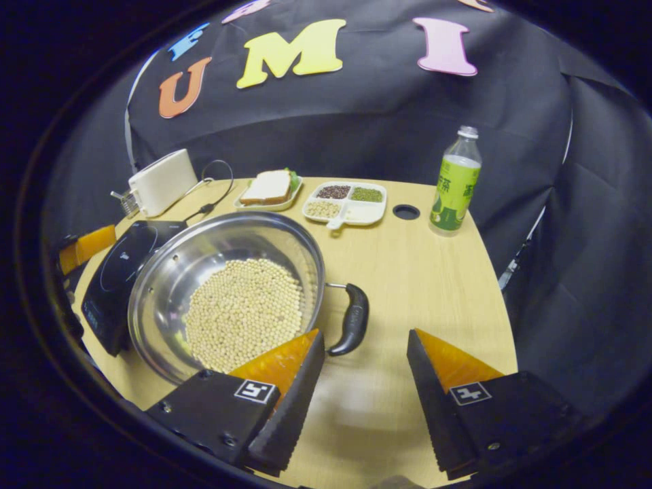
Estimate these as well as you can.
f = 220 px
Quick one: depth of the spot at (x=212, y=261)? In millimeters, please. Depth: 332 mm.
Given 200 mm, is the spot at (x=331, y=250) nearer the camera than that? no
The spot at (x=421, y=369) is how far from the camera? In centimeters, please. Maybe 9.5 cm.
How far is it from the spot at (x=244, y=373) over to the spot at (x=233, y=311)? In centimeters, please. Somewhere around 21.0 cm.
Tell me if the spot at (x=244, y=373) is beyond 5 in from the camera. no
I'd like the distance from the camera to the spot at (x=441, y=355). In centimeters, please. Around 9.3 cm.
